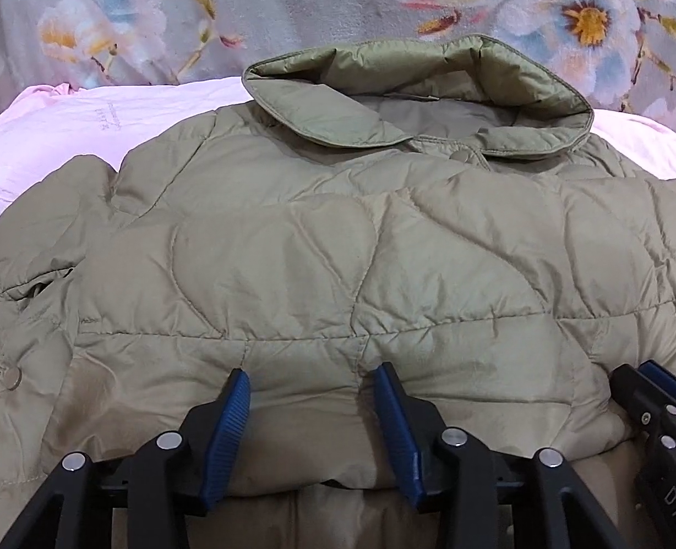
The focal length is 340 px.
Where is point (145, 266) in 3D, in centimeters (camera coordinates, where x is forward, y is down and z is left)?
(13.4, -0.4, 8.6)

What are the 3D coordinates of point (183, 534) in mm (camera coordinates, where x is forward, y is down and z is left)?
(45, 50, 28)

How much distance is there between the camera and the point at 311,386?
11.2 cm

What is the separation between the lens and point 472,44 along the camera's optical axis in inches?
8.18

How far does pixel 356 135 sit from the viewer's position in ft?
0.660

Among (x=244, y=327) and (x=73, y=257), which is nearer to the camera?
(x=244, y=327)

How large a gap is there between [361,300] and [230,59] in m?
0.396

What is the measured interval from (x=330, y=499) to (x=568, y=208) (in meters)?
0.182

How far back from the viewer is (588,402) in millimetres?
103

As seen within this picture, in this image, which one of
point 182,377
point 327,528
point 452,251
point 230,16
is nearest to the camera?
point 327,528

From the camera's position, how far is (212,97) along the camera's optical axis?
332mm

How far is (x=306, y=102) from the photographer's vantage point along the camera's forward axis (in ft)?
0.691

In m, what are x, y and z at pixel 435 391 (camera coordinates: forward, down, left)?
(0.107, 0.040, -0.034)

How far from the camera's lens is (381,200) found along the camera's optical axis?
0.528ft

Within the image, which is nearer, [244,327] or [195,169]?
[244,327]

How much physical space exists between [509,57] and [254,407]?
0.283 m

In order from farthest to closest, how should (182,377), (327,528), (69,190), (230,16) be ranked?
(230,16), (69,190), (182,377), (327,528)

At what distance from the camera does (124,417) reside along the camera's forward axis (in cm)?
9.4

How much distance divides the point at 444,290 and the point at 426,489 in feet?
0.260

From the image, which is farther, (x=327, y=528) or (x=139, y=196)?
(x=139, y=196)

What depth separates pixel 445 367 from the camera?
0.112 m

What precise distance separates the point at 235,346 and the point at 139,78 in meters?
0.482

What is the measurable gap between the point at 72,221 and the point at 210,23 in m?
0.312
